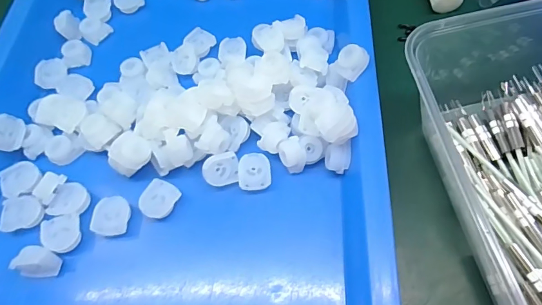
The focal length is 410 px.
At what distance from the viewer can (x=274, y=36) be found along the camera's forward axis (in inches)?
9.84

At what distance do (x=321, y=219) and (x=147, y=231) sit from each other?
0.290ft

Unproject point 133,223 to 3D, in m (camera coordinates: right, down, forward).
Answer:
(-0.068, 0.035, 0.223)

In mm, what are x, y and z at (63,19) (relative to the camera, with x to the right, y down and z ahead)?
(-135, -89, 287)

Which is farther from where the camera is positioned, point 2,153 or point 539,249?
point 2,153

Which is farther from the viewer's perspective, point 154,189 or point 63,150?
point 63,150

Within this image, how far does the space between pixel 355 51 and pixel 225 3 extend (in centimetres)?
12.6

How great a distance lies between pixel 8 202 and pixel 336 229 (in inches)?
6.72

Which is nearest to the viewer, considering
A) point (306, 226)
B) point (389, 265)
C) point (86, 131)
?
point (389, 265)

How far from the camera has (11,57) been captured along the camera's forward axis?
0.27 m

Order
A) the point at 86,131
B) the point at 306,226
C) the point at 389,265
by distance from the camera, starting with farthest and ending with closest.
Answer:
the point at 86,131 > the point at 306,226 > the point at 389,265

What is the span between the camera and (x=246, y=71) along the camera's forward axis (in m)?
0.23

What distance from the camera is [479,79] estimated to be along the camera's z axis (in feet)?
0.76

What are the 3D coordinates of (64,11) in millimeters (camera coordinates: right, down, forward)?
(-136, -95, 288)

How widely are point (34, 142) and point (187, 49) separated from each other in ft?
0.33

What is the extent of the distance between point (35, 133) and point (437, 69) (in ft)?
0.79

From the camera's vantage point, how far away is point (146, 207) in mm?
221

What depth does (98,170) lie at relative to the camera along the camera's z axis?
0.807ft

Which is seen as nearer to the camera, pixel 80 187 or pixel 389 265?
pixel 389 265

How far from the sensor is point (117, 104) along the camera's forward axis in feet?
0.80

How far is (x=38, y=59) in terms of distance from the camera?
0.901 ft

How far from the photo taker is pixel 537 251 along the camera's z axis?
0.572ft

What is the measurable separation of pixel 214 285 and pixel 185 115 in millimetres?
86
